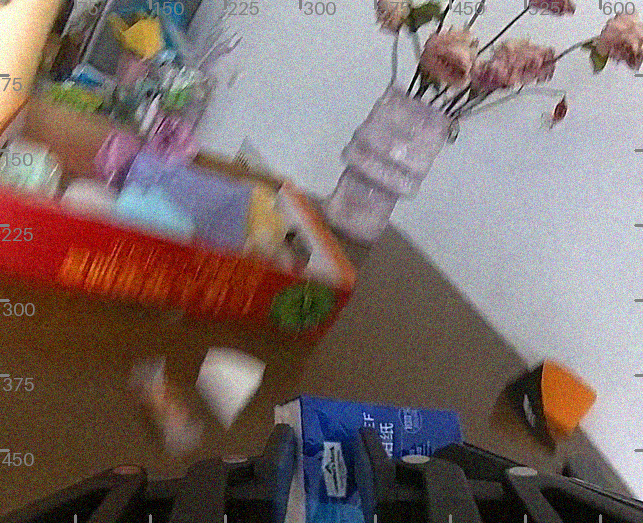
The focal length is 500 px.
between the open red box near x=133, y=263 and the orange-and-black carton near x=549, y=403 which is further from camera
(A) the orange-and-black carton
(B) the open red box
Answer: (A)
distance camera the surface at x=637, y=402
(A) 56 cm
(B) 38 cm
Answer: (A)
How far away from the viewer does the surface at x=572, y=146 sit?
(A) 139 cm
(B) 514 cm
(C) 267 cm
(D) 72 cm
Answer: (D)
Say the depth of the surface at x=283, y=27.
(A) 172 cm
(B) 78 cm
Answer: (A)
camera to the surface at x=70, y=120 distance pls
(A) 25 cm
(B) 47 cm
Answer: (B)
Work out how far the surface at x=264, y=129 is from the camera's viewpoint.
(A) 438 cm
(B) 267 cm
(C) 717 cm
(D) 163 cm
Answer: (D)
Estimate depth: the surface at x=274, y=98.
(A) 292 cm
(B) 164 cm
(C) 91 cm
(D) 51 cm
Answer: (B)
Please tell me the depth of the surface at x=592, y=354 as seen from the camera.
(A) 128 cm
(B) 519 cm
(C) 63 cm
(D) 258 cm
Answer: (C)
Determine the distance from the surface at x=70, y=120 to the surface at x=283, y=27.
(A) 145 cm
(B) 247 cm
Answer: (A)
